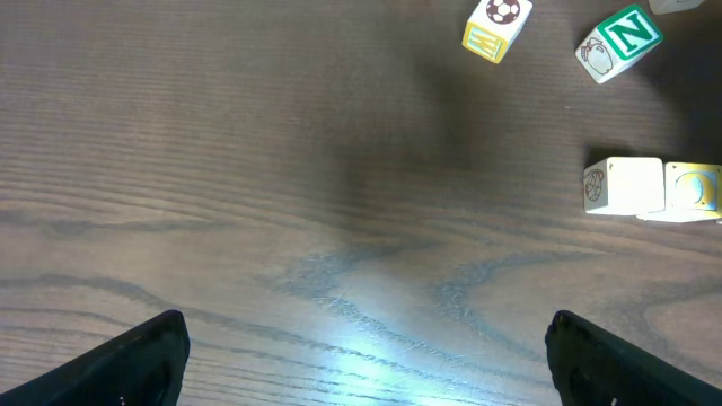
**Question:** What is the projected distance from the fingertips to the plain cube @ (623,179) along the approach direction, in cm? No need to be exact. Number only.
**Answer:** 12

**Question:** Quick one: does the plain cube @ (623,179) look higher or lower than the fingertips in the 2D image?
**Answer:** Higher

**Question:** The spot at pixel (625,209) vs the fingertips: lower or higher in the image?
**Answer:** Higher

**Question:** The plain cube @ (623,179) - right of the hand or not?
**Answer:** Yes

